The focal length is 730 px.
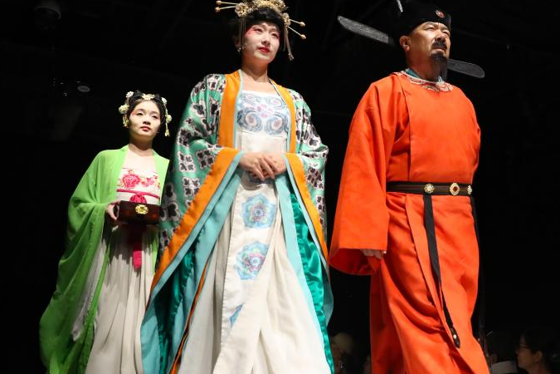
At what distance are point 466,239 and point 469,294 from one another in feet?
0.69

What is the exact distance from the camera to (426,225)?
2.73 meters

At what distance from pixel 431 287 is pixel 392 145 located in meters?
0.61

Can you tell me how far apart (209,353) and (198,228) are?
17.9 inches

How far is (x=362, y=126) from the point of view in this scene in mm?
2885

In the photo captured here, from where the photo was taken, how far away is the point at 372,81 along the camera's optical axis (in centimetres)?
652

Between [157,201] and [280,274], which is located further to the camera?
[157,201]

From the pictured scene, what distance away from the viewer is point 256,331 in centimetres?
245

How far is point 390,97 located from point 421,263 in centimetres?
71

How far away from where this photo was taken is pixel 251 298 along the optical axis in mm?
2511

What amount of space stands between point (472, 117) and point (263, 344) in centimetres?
132

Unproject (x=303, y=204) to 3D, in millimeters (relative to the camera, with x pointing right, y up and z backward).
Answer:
(89, -68, -2747)

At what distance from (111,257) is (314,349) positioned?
1481 mm

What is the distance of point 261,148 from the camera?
111 inches

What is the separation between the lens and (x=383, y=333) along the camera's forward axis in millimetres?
2819

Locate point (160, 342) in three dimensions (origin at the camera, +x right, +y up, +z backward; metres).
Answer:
(-0.44, -0.57, -2.72)

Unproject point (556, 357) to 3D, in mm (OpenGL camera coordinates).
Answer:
(1957, -1209, -5037)

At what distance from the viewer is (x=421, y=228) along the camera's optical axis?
2720 millimetres

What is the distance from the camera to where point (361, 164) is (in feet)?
9.22

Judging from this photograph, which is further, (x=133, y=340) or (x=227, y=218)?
(x=133, y=340)

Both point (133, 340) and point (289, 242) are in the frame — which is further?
point (133, 340)
